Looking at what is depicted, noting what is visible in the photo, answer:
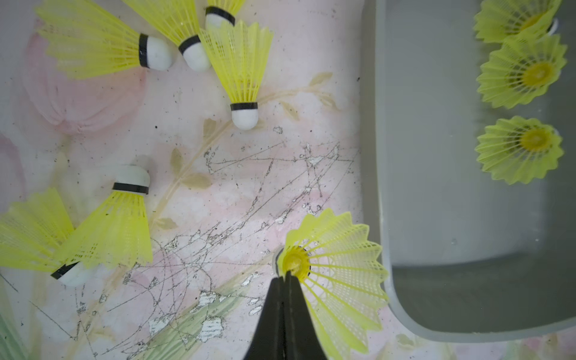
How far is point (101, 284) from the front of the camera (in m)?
0.196

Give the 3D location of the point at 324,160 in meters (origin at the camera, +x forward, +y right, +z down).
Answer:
(0.219, 0.045, -0.014)

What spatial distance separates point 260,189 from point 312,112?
0.094 meters

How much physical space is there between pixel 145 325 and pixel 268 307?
0.675 feet

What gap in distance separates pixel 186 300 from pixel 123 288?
0.200 ft

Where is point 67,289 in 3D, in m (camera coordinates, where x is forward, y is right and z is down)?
(0.193, -0.206, 0.103)

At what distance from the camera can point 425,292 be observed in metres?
0.218

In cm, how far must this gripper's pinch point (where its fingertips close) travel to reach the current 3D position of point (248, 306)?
14.6

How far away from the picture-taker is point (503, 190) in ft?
0.791

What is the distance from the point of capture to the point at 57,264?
16.6 cm

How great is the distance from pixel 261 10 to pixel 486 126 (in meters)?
0.276

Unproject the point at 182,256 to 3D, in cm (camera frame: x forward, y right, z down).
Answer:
(20.5, -10.2, 7.8)

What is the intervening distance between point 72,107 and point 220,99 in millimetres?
138

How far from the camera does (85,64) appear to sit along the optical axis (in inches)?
6.35

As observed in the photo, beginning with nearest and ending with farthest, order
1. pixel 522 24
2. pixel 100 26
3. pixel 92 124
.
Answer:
pixel 100 26 → pixel 92 124 → pixel 522 24

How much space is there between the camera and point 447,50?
0.230 meters

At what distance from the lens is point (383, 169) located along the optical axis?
0.527ft

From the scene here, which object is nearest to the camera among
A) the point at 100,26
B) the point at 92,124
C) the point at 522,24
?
the point at 100,26

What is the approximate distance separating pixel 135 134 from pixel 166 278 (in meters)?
0.137

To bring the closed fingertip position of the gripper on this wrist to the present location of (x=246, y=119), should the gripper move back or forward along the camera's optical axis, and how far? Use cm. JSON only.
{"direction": "forward", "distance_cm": 9.3}

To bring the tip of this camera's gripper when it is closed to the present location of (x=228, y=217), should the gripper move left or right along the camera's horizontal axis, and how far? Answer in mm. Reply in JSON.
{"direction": "left", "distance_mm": 57}

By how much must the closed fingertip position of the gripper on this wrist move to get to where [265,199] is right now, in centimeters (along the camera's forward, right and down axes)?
(11.8, -1.9, -2.7)

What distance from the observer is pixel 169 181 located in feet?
0.663

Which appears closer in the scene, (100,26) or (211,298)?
(100,26)

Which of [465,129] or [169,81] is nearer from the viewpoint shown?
[169,81]

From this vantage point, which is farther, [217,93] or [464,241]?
[464,241]

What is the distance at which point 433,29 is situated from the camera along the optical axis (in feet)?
0.747
